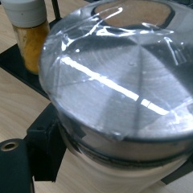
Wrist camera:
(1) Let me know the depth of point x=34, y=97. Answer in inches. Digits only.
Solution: 13.0
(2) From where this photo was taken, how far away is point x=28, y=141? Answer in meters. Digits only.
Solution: 0.073
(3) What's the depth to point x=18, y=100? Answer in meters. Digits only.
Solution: 0.326
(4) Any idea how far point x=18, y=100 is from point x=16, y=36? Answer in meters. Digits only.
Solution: 0.112
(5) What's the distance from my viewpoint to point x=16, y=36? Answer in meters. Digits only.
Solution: 0.290
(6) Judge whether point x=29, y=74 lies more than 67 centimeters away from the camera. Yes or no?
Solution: no
